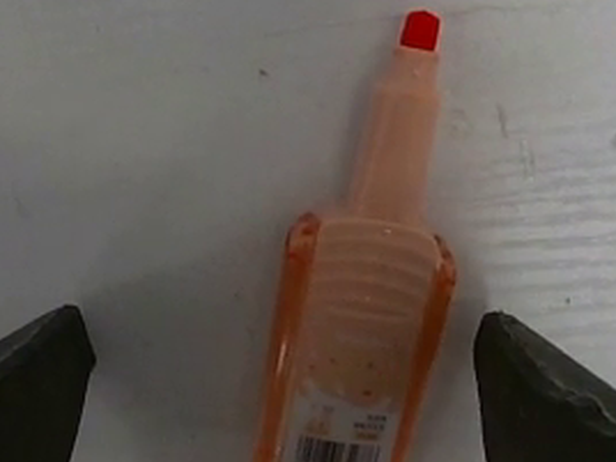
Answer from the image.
The depth at the surface at 483,242 is 15 cm.
Looking at the surface at 1,357 and the surface at 279,139, the one further back is the surface at 279,139.
Relative to the camera, the surface at 125,166 sits at a depth of 14 cm.
